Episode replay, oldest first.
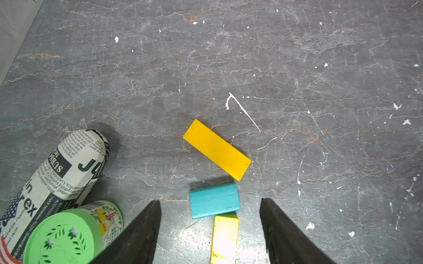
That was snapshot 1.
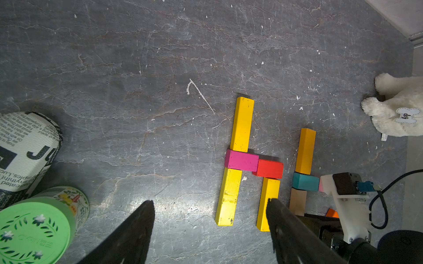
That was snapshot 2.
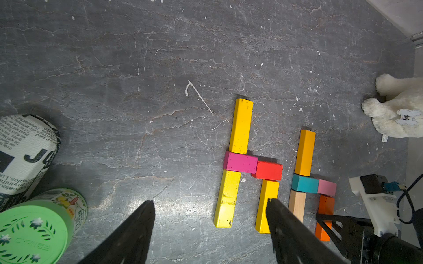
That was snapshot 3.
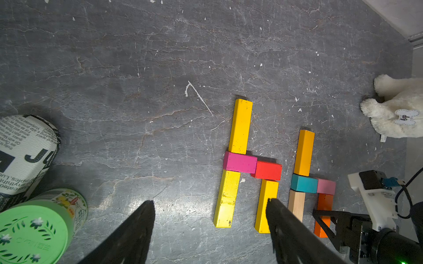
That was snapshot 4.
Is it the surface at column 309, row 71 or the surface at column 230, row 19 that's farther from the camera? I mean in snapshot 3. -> That would be the surface at column 309, row 71.
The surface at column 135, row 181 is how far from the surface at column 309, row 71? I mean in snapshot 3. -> Around 40.9 centimetres.
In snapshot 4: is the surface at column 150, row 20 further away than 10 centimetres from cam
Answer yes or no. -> yes
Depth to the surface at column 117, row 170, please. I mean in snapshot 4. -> 21.1 centimetres, roughly.
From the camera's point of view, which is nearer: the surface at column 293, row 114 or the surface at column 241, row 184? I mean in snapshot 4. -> I'd say the surface at column 241, row 184.
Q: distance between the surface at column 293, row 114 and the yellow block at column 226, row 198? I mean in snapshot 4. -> It's about 22.1 centimetres.
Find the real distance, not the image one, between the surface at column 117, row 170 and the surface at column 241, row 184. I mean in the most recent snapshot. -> About 20.7 centimetres apart.
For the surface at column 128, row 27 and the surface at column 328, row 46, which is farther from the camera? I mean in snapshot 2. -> The surface at column 328, row 46 sits farther back.
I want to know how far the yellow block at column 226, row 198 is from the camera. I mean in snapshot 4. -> Its depth is about 25.0 centimetres.
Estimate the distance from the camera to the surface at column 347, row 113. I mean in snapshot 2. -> Approximately 38.5 centimetres.
